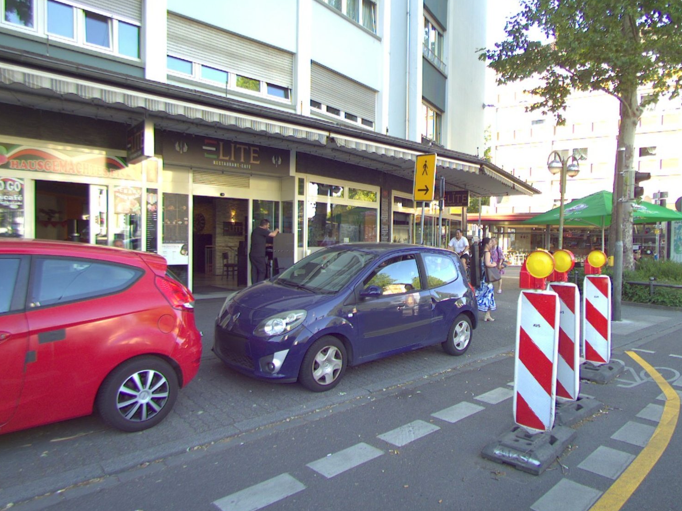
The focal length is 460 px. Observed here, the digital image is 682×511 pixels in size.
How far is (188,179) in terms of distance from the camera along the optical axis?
34.1ft

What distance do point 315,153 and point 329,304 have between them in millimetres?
7514

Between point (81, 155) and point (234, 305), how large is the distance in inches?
212

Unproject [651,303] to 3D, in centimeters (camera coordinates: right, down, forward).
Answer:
(747, 112, 1065)

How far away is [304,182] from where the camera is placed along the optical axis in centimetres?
1141

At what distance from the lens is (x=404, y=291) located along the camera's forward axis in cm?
543

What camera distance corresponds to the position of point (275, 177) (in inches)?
463

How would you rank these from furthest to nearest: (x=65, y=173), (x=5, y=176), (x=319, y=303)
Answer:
(x=65, y=173), (x=5, y=176), (x=319, y=303)

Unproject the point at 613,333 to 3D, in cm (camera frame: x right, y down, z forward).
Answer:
(459, 127, 750)

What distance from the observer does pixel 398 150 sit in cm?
1048

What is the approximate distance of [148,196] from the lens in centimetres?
923

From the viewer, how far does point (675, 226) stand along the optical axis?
1556 centimetres

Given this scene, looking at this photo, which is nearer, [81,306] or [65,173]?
[81,306]

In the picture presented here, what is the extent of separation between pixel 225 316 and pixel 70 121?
564 centimetres

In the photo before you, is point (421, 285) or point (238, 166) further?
point (238, 166)

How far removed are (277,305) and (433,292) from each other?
2.10m

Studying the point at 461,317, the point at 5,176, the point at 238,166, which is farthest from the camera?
the point at 238,166

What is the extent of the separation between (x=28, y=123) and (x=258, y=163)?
14.2 ft

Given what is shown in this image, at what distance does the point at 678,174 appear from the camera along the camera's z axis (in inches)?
1115

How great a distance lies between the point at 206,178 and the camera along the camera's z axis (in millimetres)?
10628

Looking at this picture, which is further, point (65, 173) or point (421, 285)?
point (65, 173)

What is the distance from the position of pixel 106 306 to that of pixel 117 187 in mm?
6089

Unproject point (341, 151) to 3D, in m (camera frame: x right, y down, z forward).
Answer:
(0.02, -2.49, 11.30)
